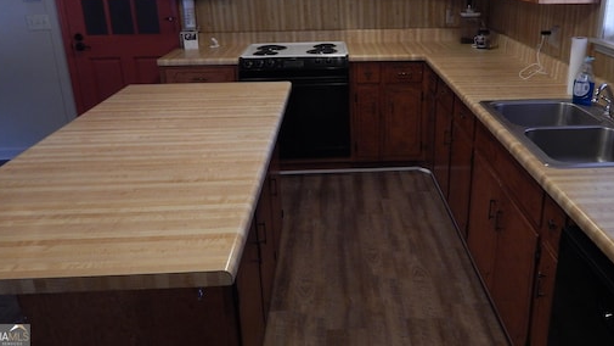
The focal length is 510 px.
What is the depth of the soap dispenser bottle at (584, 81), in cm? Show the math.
Opposite edges: (587, 56), (581, 105)
Real size ≈ 22.1 cm
Size in the image = √((587 - 581)² + (105 - 56)²) = 49 px
Depth = focal length · real size / size in the image = 510 · 22.1 / 49 = 230.0 cm
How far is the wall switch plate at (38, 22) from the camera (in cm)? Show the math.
Opposite edges: (26, 22), (49, 22)
Real size ≈ 18.7 cm
Size in the image = 49 - 26 = 23 px
Depth = focal length · real size / size in the image = 510 · 18.7 / 23 = 414.7 cm
